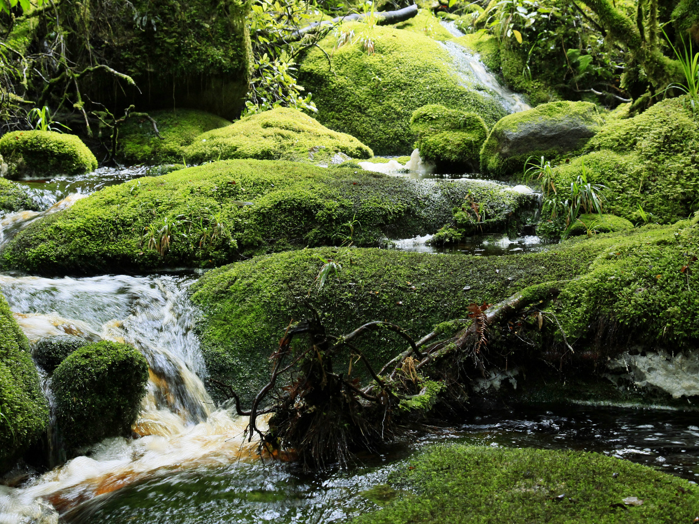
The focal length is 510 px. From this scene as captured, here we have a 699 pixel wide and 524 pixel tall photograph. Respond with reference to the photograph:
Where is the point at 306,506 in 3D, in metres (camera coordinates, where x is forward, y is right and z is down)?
(2.30, -0.20, 1.10)

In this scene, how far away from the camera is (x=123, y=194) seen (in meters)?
6.25

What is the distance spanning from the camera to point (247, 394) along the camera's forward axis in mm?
3899

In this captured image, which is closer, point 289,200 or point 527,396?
point 527,396

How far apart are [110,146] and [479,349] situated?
8.89 meters

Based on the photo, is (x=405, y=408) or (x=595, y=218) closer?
(x=405, y=408)

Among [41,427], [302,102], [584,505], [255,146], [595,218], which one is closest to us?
[584,505]

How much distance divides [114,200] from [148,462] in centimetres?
398

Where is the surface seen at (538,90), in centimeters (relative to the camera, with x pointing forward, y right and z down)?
(1306, 473, -430)

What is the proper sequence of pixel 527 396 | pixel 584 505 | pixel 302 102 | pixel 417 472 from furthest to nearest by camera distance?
1. pixel 302 102
2. pixel 527 396
3. pixel 417 472
4. pixel 584 505

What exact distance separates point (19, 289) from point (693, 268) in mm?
5504

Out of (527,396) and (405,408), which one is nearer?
(405,408)

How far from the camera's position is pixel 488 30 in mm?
14447

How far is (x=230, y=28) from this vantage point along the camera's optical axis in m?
10.4

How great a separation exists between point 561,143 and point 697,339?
4982 mm

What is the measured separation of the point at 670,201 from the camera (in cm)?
580

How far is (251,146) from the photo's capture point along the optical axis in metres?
8.77

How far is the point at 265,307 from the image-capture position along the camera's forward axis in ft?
13.9

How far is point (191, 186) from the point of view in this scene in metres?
6.33

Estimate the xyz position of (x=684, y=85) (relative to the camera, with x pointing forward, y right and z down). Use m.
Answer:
(6.94, 4.40, -2.33)

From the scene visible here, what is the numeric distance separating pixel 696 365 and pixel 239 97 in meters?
9.93

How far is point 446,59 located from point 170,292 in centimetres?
1147

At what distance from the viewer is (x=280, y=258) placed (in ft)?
15.7
